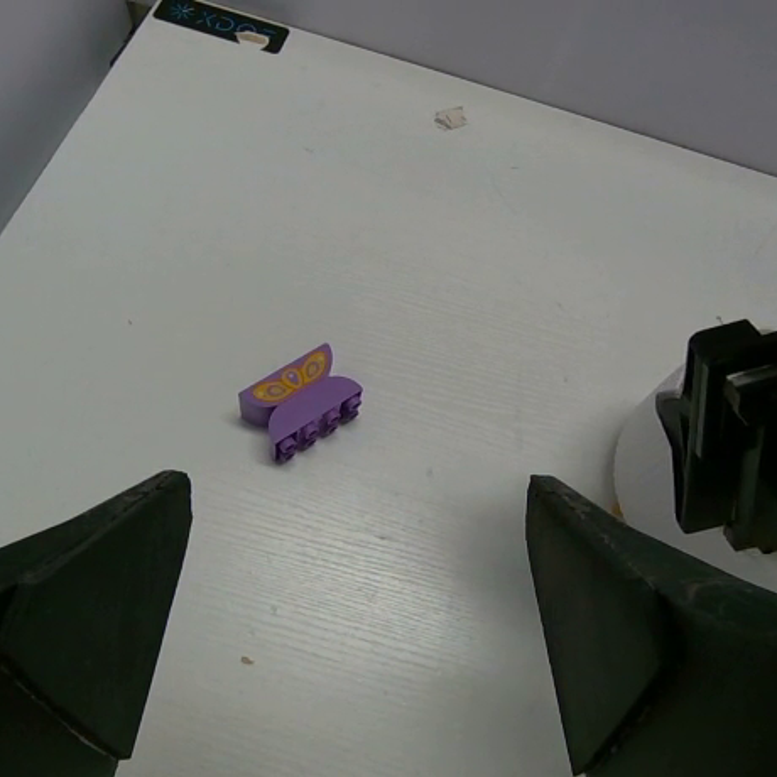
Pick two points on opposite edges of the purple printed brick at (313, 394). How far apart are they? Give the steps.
Real span ≈ 5.6 cm
Opposite edges: (263, 427), (341, 377)
Apparent span = √((341 - 263)² + (427 - 377)²) = 93 px
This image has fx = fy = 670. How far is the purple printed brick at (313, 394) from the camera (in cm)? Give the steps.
Depth = focal length × real span / apparent span = 670 × 5.6 / 93 = 40.3 cm
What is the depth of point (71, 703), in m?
0.094
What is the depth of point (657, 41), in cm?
49.5
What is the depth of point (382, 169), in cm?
51.2
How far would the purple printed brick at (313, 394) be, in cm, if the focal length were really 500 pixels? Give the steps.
Depth = focal length × real span / apparent span = 500 × 5.6 / 93 = 30.1 cm
